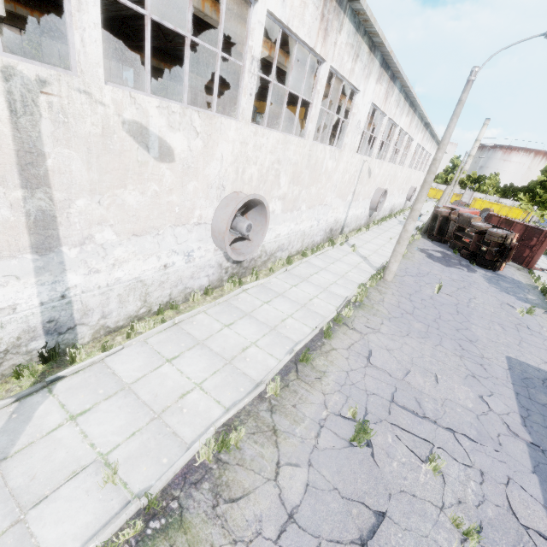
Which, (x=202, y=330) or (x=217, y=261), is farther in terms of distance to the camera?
(x=217, y=261)

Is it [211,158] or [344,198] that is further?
[344,198]

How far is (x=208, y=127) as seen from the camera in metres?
6.84

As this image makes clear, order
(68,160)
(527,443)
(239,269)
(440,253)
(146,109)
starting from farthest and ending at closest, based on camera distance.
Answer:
(440,253), (239,269), (527,443), (146,109), (68,160)

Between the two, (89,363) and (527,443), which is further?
(527,443)

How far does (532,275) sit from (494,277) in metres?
4.48

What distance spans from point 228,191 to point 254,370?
522 cm

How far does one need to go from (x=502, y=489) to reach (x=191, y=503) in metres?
5.80

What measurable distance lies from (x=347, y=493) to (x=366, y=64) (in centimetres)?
1567

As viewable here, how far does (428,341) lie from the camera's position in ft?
31.1

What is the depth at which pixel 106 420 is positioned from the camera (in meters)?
4.97

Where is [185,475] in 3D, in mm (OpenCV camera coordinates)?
(-1424, 3285, 4445)

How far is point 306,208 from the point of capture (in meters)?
13.2

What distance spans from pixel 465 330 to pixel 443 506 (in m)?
7.72

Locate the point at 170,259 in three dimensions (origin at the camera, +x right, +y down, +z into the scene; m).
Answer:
(-2.83, -0.39, 7.52)

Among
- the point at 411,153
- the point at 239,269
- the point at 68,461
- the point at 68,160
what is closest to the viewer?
the point at 68,461

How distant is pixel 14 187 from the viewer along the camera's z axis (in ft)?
14.2

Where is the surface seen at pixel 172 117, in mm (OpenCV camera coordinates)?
(-2216, -3413, 5984)

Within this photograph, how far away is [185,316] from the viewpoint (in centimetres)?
795

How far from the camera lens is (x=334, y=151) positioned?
13328mm

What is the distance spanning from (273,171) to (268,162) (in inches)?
19.5

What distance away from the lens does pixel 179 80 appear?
957 inches

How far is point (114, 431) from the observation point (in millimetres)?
4840
